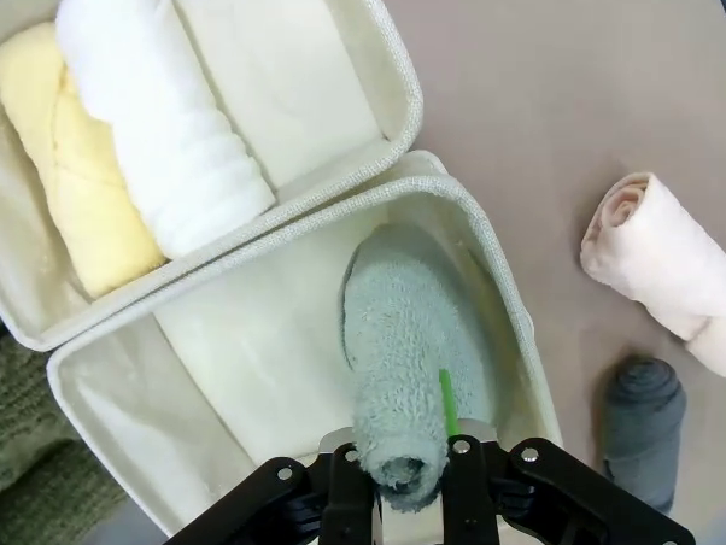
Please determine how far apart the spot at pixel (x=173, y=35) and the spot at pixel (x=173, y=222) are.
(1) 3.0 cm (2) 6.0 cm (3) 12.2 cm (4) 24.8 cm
(3) 12.2 cm
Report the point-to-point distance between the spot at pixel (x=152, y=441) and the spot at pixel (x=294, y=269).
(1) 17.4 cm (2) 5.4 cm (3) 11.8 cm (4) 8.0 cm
(1) 17.4 cm
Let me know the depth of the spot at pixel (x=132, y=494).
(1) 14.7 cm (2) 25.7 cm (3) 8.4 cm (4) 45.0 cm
(2) 25.7 cm
